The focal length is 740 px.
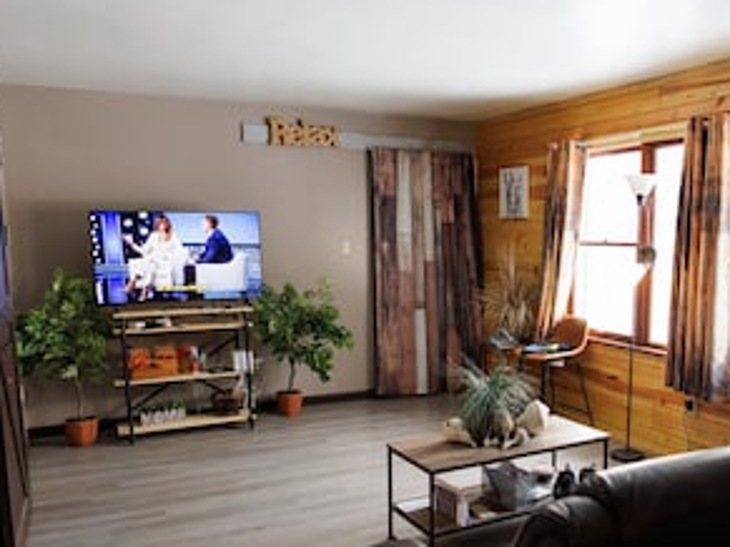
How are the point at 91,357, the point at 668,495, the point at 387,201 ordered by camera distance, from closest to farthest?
the point at 668,495, the point at 91,357, the point at 387,201

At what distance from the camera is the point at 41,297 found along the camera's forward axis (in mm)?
5528

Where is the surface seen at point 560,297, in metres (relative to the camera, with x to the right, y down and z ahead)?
(1.43, 0.18, 5.19)

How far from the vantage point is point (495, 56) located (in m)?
4.13

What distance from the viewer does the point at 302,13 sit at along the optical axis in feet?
11.5

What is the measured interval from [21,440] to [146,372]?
172 cm

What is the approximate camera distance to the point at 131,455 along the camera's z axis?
16.1 feet

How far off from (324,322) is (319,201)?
1039 mm

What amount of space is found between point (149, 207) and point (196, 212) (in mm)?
357

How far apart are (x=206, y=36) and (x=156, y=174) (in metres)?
1.95

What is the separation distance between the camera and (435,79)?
15.7 ft

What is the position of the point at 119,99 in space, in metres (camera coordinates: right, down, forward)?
(-1.66, -1.19, 5.64)

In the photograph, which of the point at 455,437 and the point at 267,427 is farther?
the point at 267,427

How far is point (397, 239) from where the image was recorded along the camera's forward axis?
20.5 ft

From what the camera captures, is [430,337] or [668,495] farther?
[430,337]

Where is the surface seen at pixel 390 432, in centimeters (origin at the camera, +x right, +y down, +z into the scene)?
(20, 114, 518)

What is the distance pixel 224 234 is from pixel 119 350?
1.11m

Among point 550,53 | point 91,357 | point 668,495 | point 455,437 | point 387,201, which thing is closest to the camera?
point 668,495

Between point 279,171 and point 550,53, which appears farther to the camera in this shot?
point 279,171

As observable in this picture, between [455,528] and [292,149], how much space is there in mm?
3753

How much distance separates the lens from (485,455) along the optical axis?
309 centimetres

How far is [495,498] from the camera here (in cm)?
303

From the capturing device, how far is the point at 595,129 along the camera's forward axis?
16.5 feet
